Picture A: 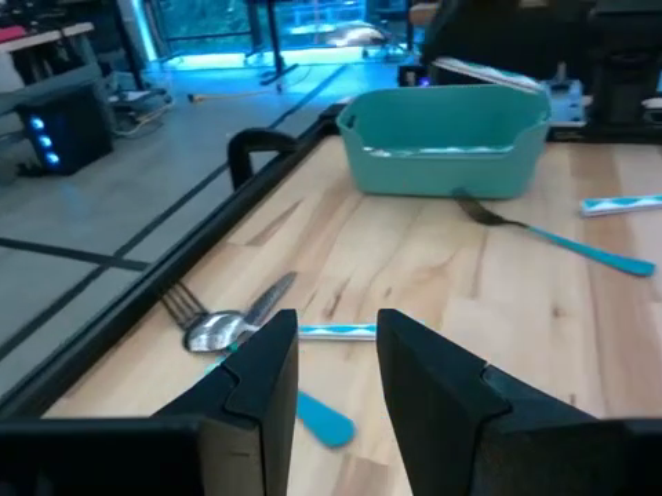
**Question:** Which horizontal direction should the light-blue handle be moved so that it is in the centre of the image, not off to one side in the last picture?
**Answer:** Left

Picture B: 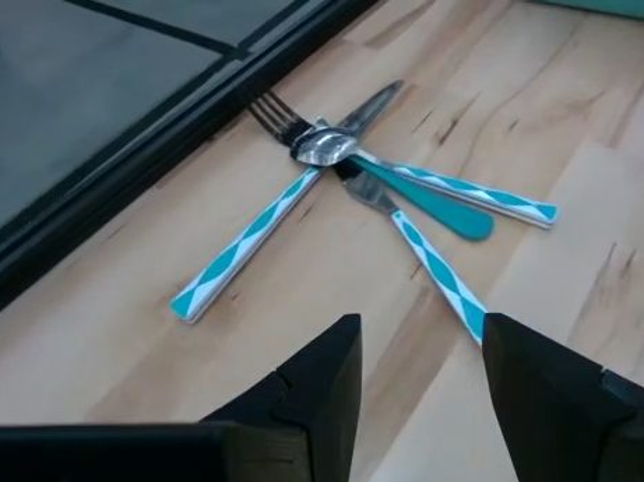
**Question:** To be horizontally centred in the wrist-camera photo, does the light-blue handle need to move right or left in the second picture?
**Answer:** Left

